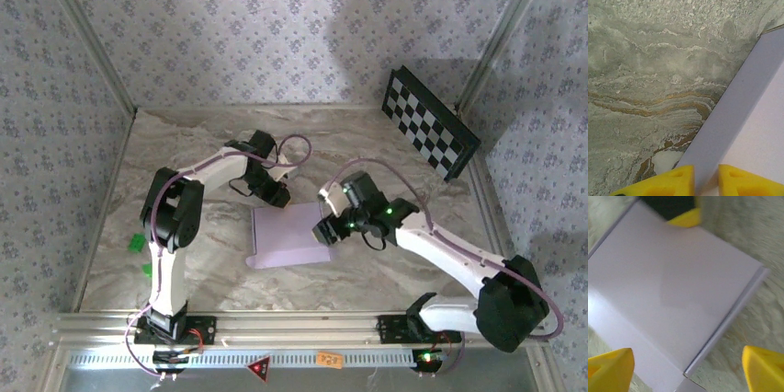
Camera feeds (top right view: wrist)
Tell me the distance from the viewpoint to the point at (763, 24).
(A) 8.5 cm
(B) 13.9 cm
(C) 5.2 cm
(B) 13.9 cm
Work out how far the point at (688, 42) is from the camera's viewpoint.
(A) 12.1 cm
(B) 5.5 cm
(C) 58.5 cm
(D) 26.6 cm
(A) 12.1 cm
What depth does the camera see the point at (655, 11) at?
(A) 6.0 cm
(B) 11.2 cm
(B) 11.2 cm
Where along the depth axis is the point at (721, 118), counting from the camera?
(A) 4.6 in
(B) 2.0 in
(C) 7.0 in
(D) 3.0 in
(A) 4.6 in
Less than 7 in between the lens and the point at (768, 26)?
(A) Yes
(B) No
(A) Yes
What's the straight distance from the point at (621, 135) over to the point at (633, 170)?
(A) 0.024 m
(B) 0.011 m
(A) 0.024 m
